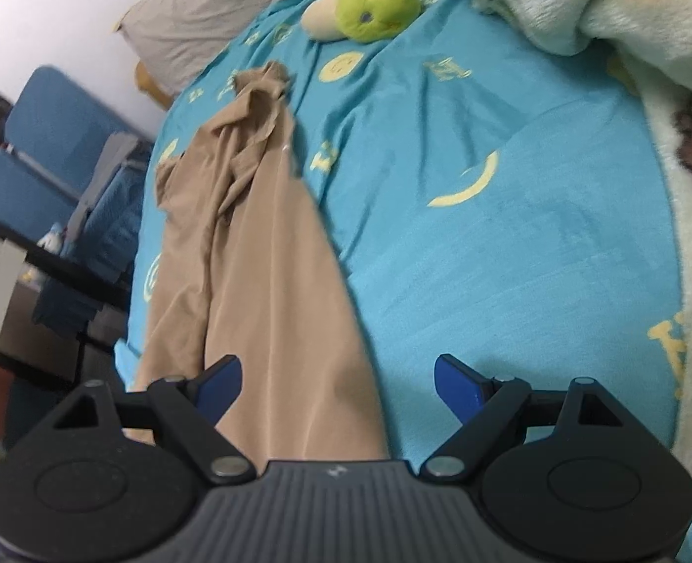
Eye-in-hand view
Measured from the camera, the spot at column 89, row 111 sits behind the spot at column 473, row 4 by 662 mm.
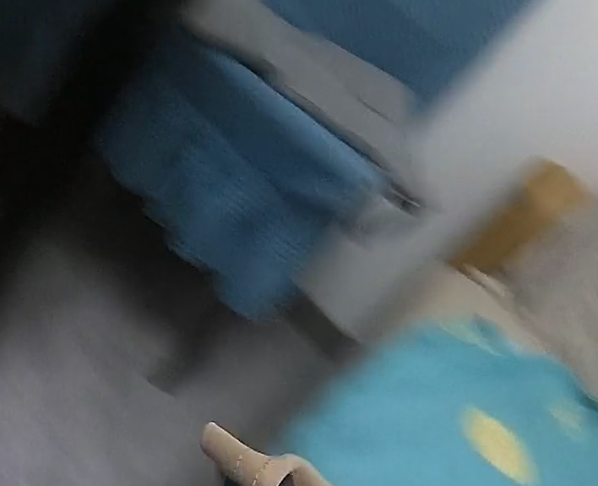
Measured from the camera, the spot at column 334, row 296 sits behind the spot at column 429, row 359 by 721 mm.
